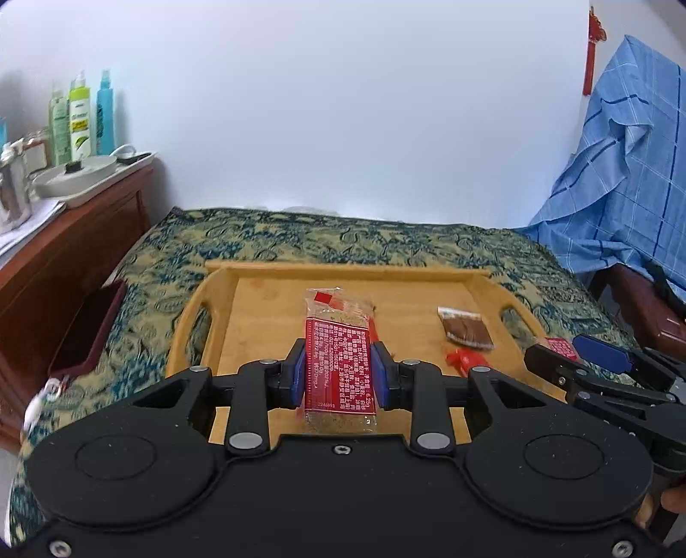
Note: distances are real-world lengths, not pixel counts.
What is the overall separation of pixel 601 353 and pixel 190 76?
751 millimetres

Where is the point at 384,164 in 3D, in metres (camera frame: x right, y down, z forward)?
(0.091, -0.226, 0.650)

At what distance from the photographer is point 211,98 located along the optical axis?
0.536 metres

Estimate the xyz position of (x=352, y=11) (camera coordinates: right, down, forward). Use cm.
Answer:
(2.2, -50.4, 47.0)

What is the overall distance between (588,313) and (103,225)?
0.794 metres

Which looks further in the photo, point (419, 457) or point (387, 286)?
point (387, 286)

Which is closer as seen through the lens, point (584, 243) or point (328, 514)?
point (328, 514)

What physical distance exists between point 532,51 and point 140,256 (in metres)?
0.912

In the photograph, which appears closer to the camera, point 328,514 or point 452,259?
point 328,514

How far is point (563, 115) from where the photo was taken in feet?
1.980

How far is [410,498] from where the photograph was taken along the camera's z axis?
4.5 centimetres

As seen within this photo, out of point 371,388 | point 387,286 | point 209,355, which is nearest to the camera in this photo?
point 371,388

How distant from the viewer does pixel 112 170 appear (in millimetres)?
412

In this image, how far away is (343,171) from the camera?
65.0 cm

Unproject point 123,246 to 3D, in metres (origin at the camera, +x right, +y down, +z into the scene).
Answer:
(-0.384, -0.044, 0.468)

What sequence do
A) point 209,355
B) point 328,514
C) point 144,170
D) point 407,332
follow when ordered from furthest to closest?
1. point 144,170
2. point 407,332
3. point 209,355
4. point 328,514

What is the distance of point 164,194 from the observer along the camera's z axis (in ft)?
2.055

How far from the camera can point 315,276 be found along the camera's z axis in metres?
0.387

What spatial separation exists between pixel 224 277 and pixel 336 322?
0.237 m

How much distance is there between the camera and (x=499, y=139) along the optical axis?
63.6 cm

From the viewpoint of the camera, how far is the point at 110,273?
1.389 ft

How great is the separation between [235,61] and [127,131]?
28.3 cm

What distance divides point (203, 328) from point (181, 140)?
481mm
